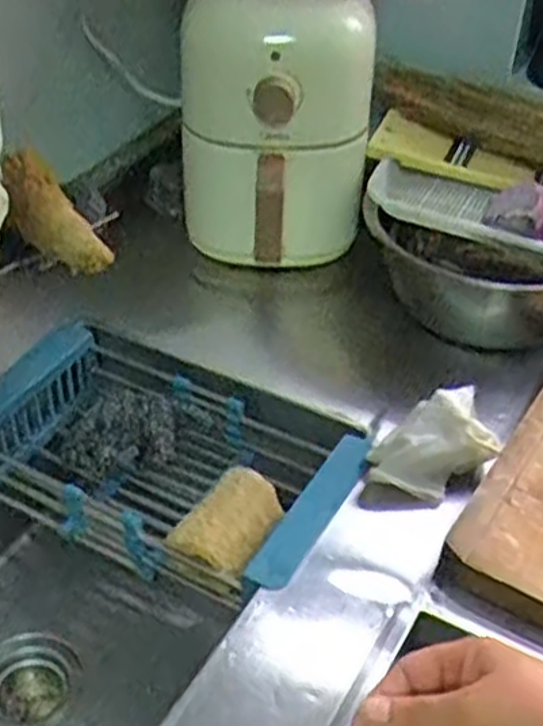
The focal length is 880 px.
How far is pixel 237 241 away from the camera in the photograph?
3.429ft

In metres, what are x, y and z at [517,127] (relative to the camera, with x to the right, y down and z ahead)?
(0.271, -0.257, 1.000)

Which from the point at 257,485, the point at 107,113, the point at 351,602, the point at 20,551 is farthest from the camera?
the point at 107,113

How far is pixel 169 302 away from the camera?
112.0 centimetres

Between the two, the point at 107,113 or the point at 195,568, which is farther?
the point at 107,113

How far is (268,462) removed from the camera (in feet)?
3.037

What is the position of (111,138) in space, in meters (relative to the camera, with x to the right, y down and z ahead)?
(-0.198, -0.276, 1.099)

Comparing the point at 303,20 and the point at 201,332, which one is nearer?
the point at 303,20

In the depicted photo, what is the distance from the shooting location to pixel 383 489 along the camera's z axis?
2.699 ft

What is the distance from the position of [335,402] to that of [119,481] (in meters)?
0.329

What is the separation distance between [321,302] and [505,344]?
0.221 meters

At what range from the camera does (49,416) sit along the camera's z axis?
0.961m

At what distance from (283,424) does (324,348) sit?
20.2 centimetres

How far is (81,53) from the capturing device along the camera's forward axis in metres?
1.061

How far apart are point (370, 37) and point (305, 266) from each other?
0.840 ft

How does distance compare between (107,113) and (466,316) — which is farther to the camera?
(107,113)

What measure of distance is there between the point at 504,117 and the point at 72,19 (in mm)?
508

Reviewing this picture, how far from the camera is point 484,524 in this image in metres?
0.724

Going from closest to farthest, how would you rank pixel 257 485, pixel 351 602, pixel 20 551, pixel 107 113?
pixel 351 602
pixel 257 485
pixel 20 551
pixel 107 113

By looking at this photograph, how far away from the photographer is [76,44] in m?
1.058

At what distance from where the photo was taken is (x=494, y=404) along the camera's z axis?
100.3 cm

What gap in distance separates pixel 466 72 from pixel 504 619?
2.308 feet

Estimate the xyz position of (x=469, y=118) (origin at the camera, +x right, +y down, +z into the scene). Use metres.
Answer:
(0.225, -0.277, 1.034)
